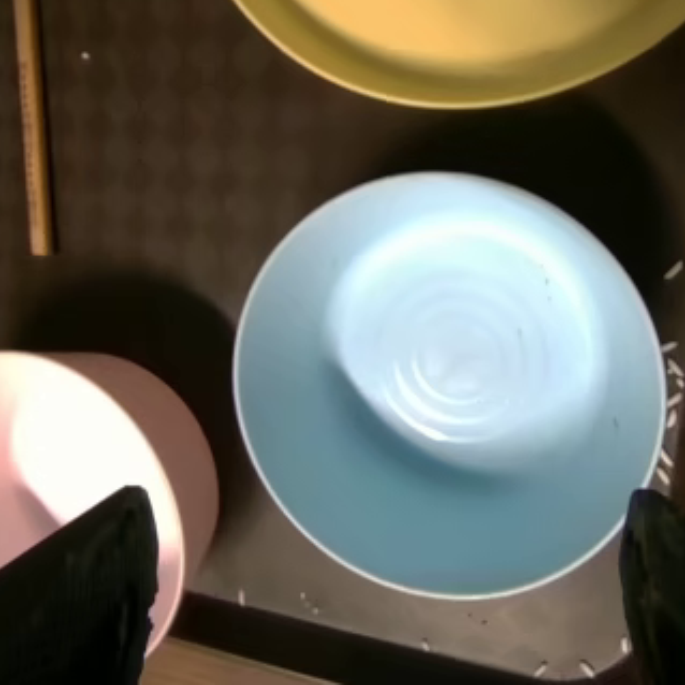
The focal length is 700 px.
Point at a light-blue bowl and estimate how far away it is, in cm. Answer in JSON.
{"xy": [452, 361], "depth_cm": 23.5}
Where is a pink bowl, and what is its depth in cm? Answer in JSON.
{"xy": [39, 430], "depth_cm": 28.7}
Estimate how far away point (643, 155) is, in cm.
21.1
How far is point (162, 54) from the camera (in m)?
0.250
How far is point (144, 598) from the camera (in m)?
0.092
